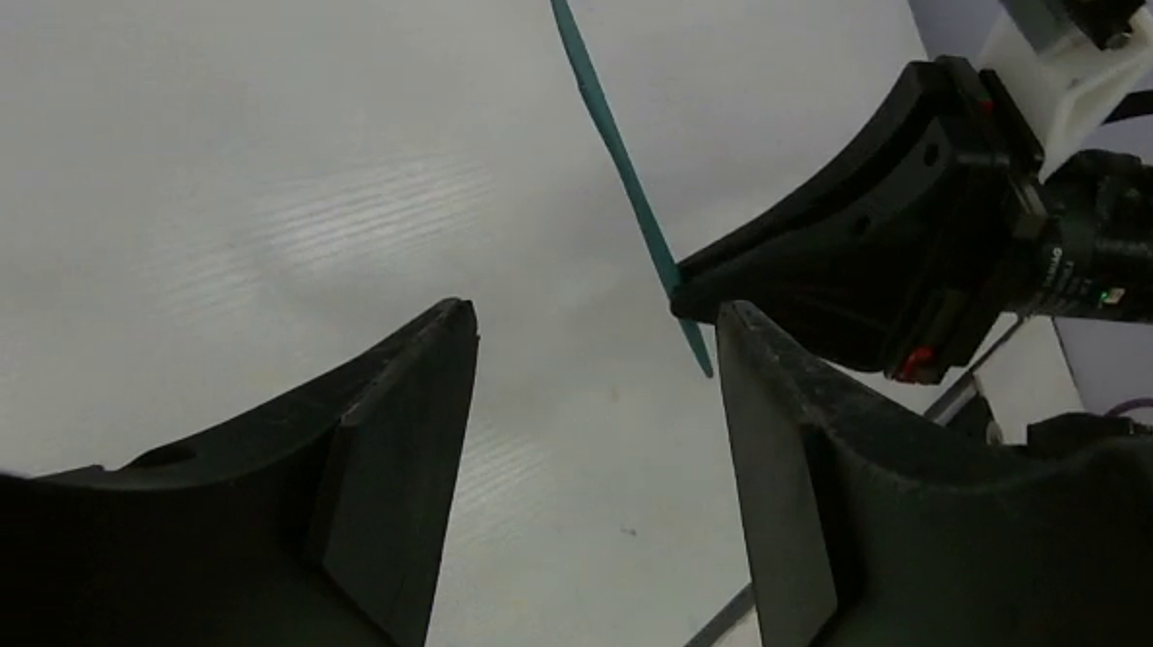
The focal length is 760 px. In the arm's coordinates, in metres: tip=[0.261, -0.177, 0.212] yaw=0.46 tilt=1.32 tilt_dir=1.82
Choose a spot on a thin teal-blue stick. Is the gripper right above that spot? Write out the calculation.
Thin teal-blue stick: pixel (574, 47)
Where the gripper would land: (296, 407)
Offset right in the image ≈ 0.123 m
Offset up in the image ≈ 0.212 m
Image right, in the arm's axes = (cos(yaw), sin(yaw)) = (cos(0.46), sin(0.46)) = (0.896, 0.444)
Image up, in the arm's axes = (-sin(yaw), cos(yaw)) = (-0.444, 0.896)
Move = offset right × image right + offset up × image up = 0.123 × (0.896, 0.444) + 0.212 × (-0.444, 0.896) = (0.016, 0.245) m
Target = tip + move = (0.261, -0.177) + (0.016, 0.245) = (0.277, 0.068) m
Distance to move = √(0.016² + 0.245²) = 0.246 m
Lined up (within 0.02 m)? 0.246 ≥ 0.02, so no
